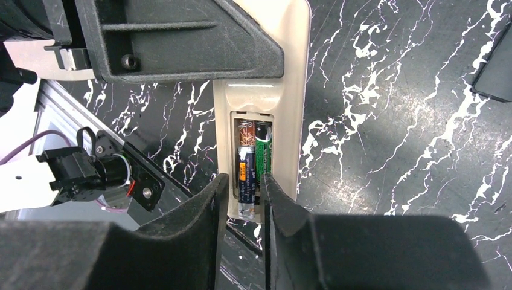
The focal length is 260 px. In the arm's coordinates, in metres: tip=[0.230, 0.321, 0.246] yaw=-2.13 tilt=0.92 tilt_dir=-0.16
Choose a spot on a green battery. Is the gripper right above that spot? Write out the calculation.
Green battery: at (264, 126)
Where the gripper would land: (243, 178)
Offset right in the image ~ 0.015 m
Offset up in the image ~ 0.029 m
Image right, in the arm's axes = (cos(yaw), sin(yaw)) = (cos(-2.13), sin(-2.13)) = (-0.531, -0.848)
Image up, in the arm's axes = (-sin(yaw), cos(yaw)) = (0.848, -0.531)
Move = offset right * image right + offset up * image up = 0.015 * (-0.531, -0.848) + 0.029 * (0.848, -0.531) = (0.017, -0.028) m
Target = tip + move = (0.230, 0.321) + (0.017, -0.028) = (0.247, 0.293) m
Length of the move = sqrt(0.017**2 + (-0.028)**2) = 0.033 m
Lined up (within 0.02 m)? 0.033 >= 0.02, so no
